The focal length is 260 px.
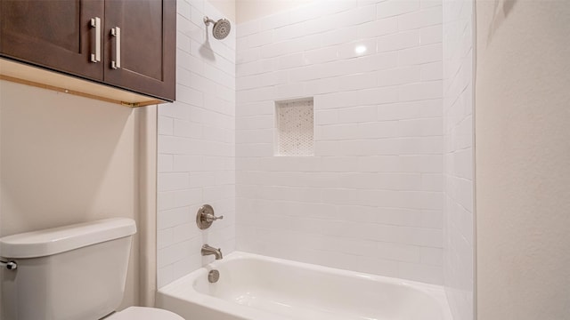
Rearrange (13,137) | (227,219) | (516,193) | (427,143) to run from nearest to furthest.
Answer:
(516,193) < (13,137) < (427,143) < (227,219)

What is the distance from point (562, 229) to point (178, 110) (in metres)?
1.67

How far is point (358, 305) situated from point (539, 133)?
1547 mm

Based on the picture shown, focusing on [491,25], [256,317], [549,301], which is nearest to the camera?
[549,301]

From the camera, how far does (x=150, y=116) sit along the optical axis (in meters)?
1.41

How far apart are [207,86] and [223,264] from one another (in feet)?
4.23

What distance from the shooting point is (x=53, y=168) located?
41.2 inches

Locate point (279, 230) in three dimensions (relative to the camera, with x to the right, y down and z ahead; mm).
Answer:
(-44, 539, 1965)

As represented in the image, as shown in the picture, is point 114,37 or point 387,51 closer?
point 114,37

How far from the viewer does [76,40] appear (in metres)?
0.84

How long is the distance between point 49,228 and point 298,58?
1709 millimetres

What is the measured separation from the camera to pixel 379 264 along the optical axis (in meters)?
1.68

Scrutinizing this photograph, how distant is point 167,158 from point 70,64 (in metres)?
0.75

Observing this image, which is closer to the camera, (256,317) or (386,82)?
(256,317)

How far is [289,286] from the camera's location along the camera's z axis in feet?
6.09

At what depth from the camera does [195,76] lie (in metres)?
1.73

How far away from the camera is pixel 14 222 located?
3.08 feet

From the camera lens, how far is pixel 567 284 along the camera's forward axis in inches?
15.5

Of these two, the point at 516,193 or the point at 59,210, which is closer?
the point at 516,193

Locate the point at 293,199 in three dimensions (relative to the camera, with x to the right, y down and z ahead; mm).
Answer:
(63, 295, 1921)

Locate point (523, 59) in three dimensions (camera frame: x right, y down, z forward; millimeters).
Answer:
(477, -202, 517)

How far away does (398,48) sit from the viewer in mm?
1633

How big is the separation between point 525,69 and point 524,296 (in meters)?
0.45
